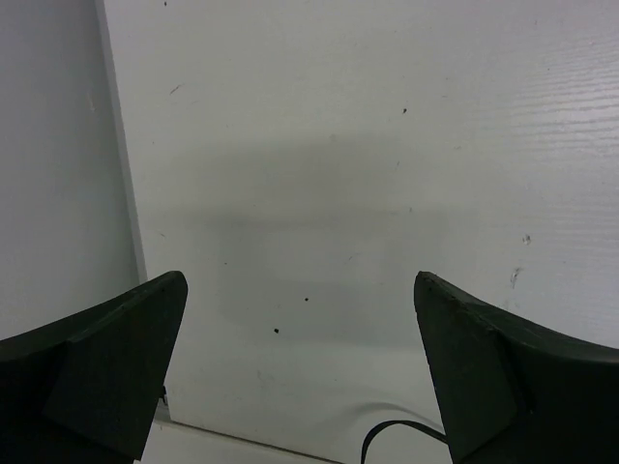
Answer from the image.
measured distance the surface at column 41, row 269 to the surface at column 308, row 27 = 29.4 cm
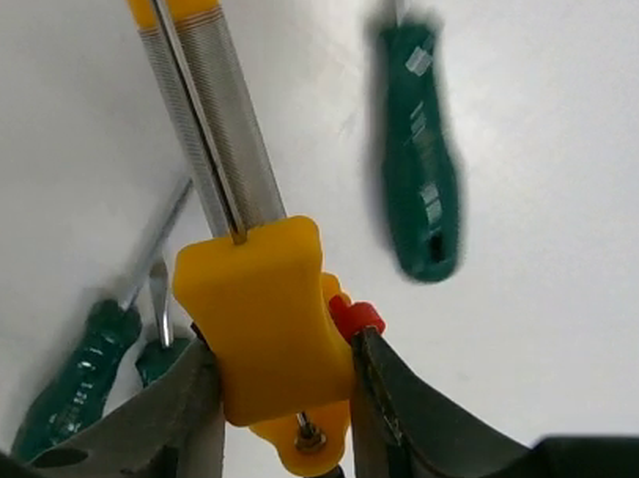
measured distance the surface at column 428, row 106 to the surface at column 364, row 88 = 2.7 cm
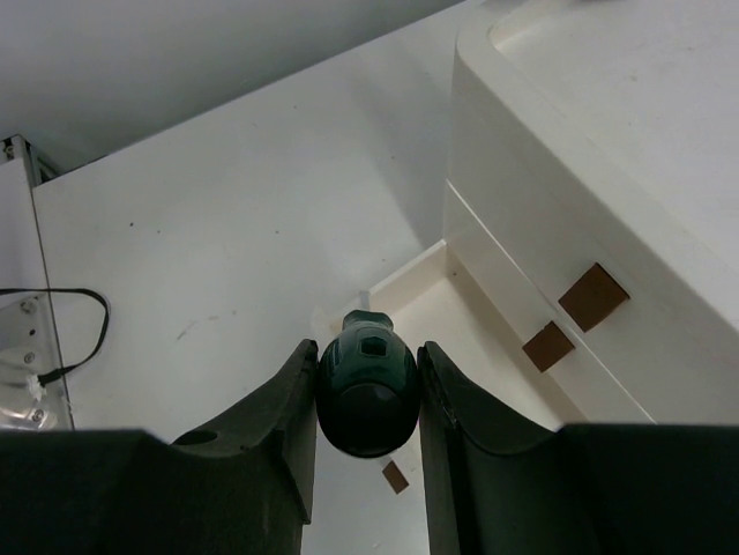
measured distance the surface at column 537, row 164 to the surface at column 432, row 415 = 13.4 cm
